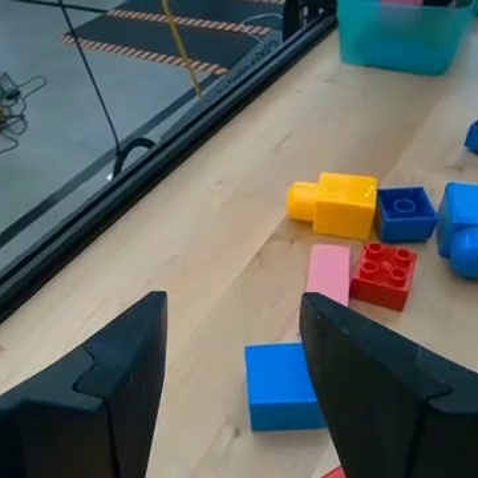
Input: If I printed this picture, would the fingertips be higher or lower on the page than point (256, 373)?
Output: Higher.
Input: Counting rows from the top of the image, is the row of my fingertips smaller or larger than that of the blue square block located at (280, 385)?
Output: Smaller.
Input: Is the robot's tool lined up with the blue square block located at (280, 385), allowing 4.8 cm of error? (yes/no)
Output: No.
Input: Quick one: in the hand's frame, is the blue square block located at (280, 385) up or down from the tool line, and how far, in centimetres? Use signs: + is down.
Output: 7.4
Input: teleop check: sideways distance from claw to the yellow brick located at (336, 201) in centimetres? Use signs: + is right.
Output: 8.3
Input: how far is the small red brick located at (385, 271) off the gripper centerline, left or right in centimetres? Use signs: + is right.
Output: 10.3
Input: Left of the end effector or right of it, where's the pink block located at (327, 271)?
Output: right
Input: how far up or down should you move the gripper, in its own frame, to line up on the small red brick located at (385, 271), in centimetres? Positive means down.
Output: 4.7
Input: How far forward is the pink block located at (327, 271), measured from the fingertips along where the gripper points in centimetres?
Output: 14.4
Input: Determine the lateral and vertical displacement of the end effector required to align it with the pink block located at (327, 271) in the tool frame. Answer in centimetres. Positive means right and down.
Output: [7.0, 5.0]
